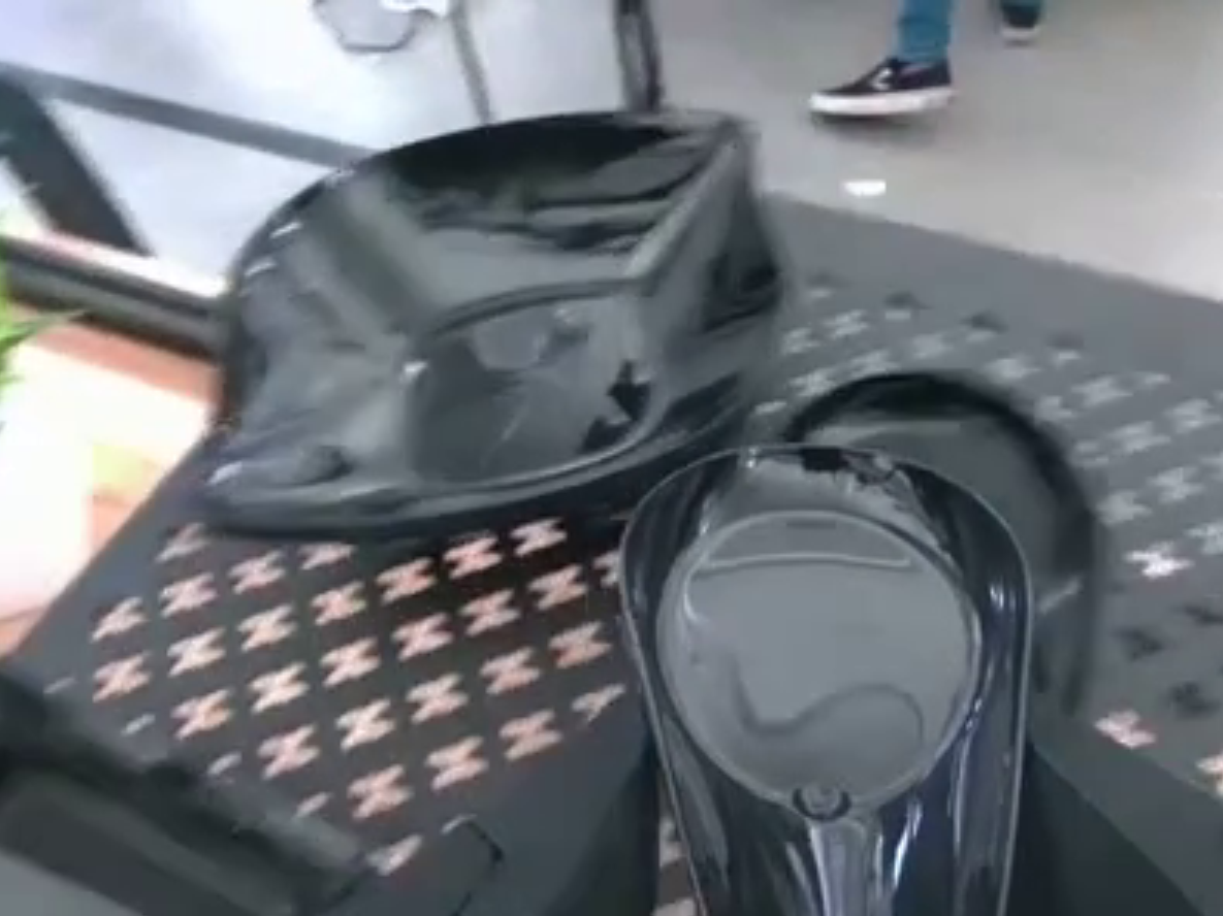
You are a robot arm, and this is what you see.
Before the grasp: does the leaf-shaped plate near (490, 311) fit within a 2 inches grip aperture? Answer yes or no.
no
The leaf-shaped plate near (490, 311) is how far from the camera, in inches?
about 6.6 inches
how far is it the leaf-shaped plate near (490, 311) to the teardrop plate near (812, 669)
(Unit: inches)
about 4.0 inches
